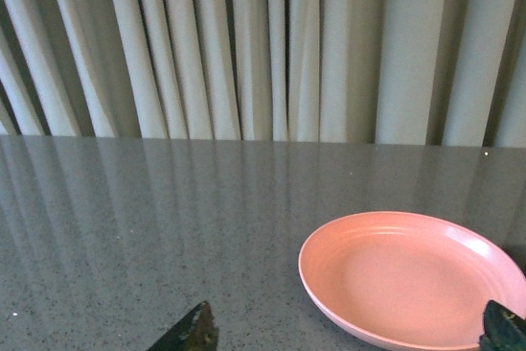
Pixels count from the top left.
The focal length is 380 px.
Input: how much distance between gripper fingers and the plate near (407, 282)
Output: around 26.6 centimeters
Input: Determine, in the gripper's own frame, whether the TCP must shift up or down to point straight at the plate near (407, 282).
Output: down
